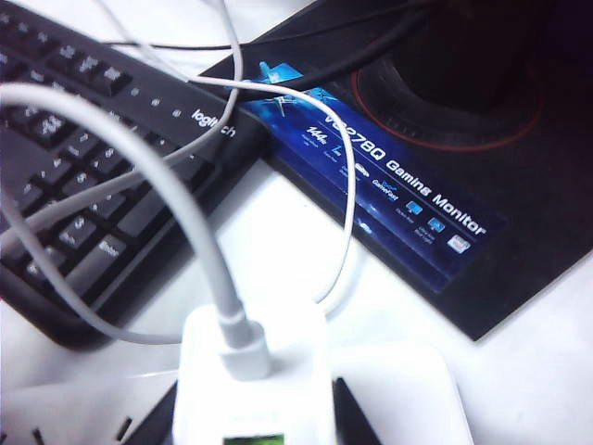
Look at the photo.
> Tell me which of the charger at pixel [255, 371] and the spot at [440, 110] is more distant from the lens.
The spot at [440, 110].
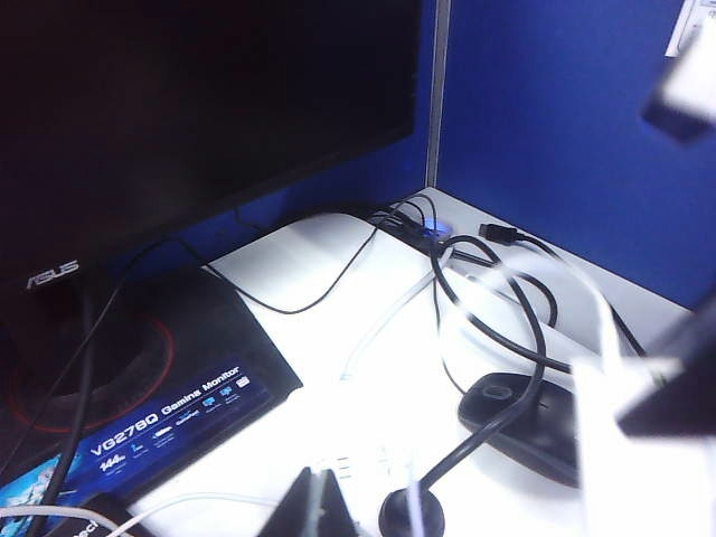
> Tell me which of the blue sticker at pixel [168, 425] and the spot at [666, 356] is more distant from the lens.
The blue sticker at pixel [168, 425].
